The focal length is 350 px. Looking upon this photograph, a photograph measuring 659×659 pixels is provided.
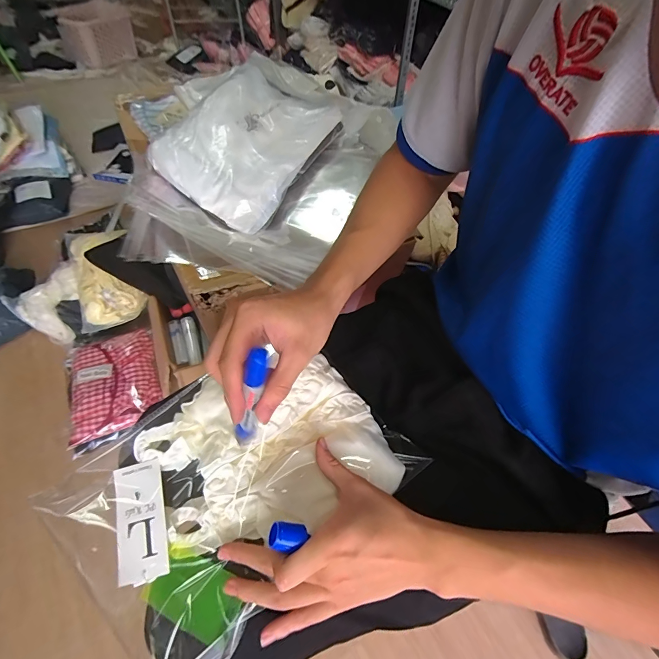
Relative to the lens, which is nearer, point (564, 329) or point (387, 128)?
point (564, 329)

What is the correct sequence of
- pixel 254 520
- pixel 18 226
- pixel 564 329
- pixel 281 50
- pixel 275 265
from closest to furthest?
pixel 564 329
pixel 254 520
pixel 275 265
pixel 18 226
pixel 281 50

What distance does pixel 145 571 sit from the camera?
1.076ft

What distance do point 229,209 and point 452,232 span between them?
46.0 cm

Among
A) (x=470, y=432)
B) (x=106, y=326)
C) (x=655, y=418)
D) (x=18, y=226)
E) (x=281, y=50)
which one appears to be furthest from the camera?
(x=281, y=50)

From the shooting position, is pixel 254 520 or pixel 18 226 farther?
pixel 18 226

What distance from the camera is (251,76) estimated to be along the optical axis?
65.1 centimetres

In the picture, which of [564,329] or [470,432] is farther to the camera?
[470,432]

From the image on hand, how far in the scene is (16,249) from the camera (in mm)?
1246

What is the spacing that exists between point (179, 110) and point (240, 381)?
0.69m

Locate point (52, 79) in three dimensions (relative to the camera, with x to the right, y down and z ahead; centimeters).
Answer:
(-157.6, -142.3, 201.3)

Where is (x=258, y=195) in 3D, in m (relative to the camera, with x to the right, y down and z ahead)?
(-0.119, -0.226, 0.596)

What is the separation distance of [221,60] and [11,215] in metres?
1.39

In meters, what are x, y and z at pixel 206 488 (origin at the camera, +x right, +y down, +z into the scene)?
(-0.116, 0.151, 0.335)

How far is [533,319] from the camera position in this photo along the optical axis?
26.4cm

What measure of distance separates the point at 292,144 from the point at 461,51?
1.307 ft

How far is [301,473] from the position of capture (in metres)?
0.34

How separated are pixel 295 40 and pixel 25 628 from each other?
2.59m

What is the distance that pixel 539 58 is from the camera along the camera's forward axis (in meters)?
0.21

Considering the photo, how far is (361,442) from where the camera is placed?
1.172 ft

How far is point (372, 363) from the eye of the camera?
0.43m

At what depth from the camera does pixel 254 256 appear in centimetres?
56.5

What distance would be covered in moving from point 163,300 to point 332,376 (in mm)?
687
